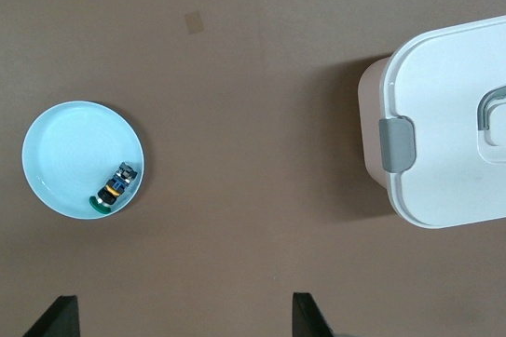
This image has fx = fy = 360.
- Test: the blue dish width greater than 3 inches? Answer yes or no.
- yes
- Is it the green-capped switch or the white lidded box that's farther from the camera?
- Looks like the green-capped switch.
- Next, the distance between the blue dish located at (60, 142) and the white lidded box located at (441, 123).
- Looks like 20.5 inches.
